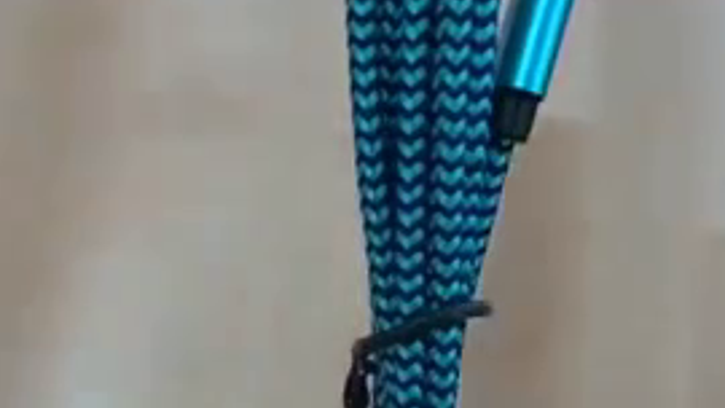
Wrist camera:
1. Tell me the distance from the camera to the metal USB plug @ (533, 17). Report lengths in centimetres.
about 10.5 cm
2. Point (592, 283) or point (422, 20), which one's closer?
point (422, 20)
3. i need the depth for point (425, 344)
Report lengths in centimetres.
about 9.7 cm
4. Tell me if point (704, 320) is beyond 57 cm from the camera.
no
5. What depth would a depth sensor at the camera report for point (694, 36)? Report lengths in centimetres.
about 28.2 cm
